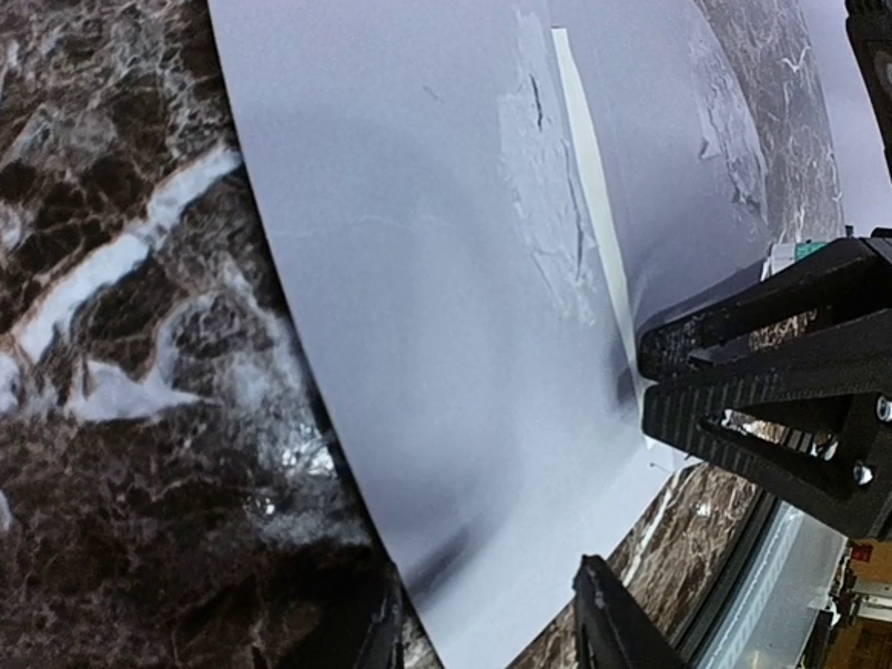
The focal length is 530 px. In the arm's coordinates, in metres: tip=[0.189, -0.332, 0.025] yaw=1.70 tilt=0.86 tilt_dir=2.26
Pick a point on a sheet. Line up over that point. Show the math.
Sheet: pixel (390, 71)
Spot straight below the gripper: (442, 558)
Error right in the picture ≈ -0.011 m
Error up in the picture ≈ 0.099 m
Picture right, in the arm's axes = (cos(yaw), sin(yaw)) = (cos(1.70), sin(1.70)) = (-0.129, 0.992)
Picture up, in the arm's axes = (-sin(yaw), cos(yaw)) = (-0.992, -0.129)
Move = error right × picture right + error up × picture up = -0.011 × (-0.129, 0.992) + 0.099 × (-0.992, -0.129) = (-0.097, -0.024) m
New position = tip + move = (0.189, -0.332) + (-0.097, -0.024) = (0.092, -0.356) m
Length of the move = √((-0.097)² + (-0.024)²) = 0.100 m
Lined up already (within 0.02 m)? 0.100 ≥ 0.02, so no
